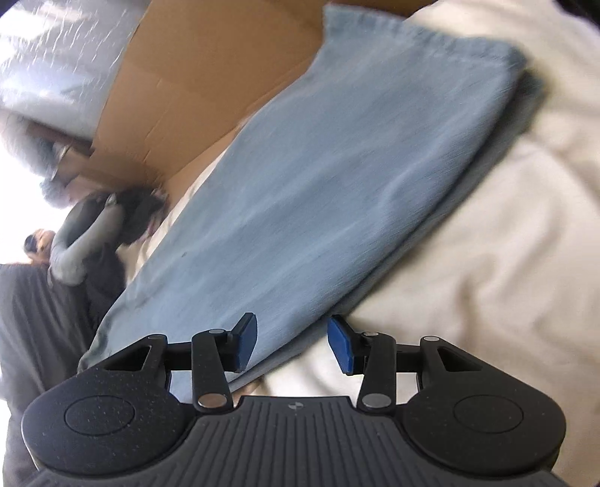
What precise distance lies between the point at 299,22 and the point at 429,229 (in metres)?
0.257

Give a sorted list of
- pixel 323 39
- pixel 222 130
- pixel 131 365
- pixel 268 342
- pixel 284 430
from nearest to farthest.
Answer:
pixel 284 430, pixel 131 365, pixel 268 342, pixel 323 39, pixel 222 130

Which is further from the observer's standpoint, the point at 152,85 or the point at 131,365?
the point at 152,85

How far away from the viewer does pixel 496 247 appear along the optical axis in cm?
11.1

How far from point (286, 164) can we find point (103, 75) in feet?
1.427

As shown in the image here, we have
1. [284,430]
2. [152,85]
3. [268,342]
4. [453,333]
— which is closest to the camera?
[284,430]

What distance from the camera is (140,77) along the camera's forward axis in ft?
1.024

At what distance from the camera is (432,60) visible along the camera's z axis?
14.3cm

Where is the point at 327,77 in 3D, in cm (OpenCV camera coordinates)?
(2.9, -16.8, 22.4)

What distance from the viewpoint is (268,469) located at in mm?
39

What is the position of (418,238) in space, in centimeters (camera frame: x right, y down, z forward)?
(6.5, -1.0, 14.1)

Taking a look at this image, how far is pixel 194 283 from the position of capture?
297 mm

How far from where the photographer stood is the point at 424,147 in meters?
0.143

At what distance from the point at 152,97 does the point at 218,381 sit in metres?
0.465

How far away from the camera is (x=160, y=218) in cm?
59.6

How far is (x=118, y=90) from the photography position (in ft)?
1.101

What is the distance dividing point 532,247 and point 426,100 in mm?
113

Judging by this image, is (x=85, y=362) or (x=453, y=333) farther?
(x=85, y=362)

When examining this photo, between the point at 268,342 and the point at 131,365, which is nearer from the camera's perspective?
the point at 131,365

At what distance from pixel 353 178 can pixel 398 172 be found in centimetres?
3.5

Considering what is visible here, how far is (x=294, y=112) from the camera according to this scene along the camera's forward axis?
24.4cm

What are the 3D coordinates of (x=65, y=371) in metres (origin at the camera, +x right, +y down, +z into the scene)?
(-0.595, 0.292, 0.501)

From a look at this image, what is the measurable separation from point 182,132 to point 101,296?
0.418m
